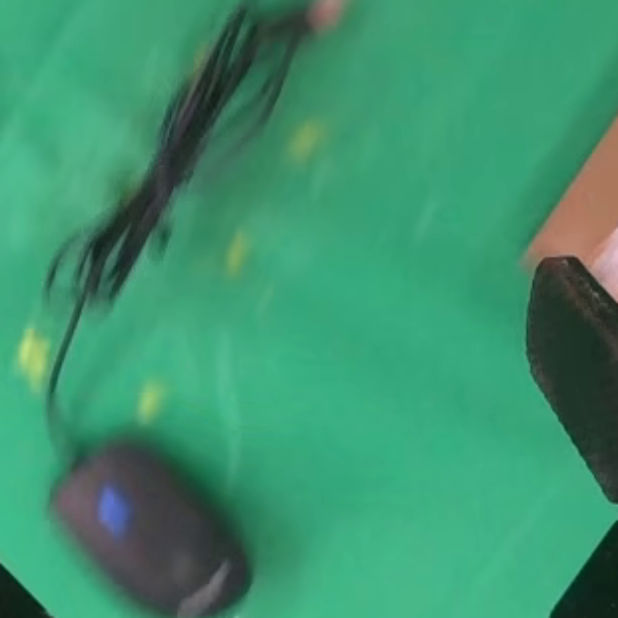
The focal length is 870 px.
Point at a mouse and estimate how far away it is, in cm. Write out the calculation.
Pixel: (144, 531)
Edges: (80, 460), (227, 607)
Size in pixels = √((227 - 80)² + (607 - 460)²) = 208 px
Actual size ≈ 9.6 cm
Depth = focal length × actual size / size in pixels = 870 × 9.6 / 208 = 40.2 cm
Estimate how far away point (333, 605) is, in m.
0.433
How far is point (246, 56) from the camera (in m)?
0.360
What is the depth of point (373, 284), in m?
0.393
